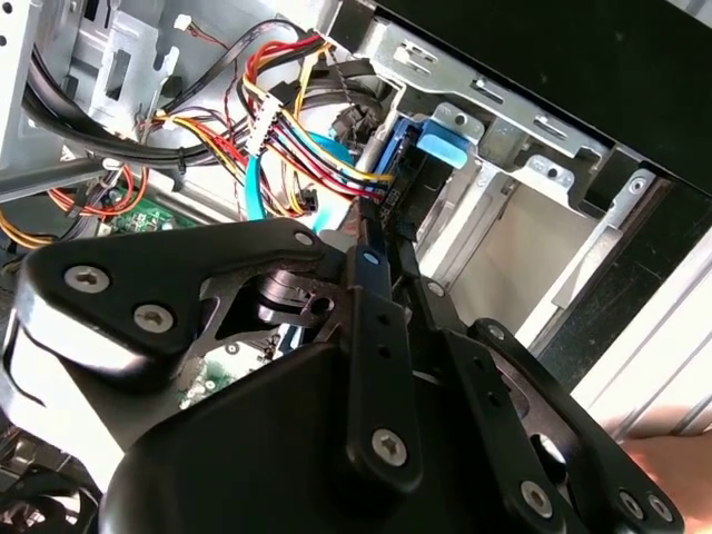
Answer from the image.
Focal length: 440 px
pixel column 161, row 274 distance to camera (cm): 7.8
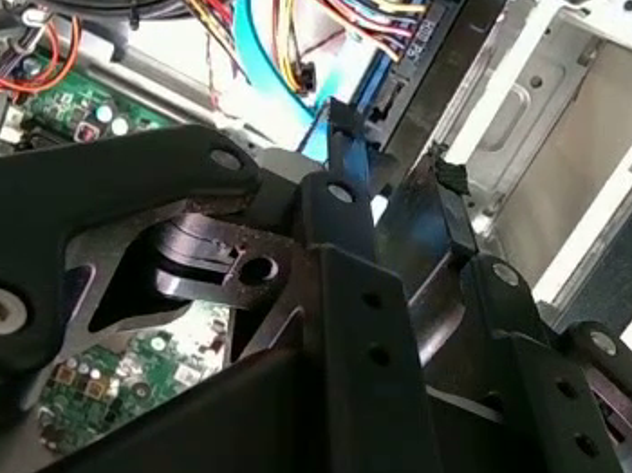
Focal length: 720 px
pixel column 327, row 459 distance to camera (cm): 6.7
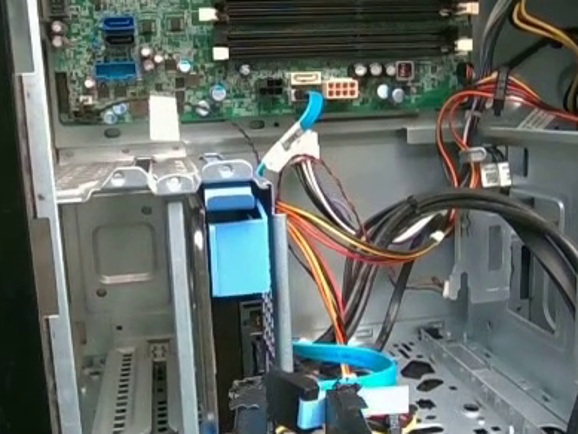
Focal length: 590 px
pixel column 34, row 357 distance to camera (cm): 18.1
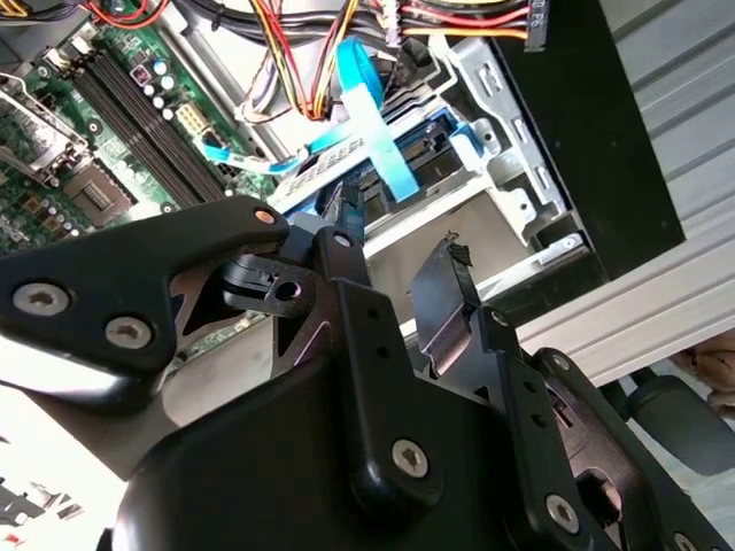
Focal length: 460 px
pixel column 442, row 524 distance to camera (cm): 6.5
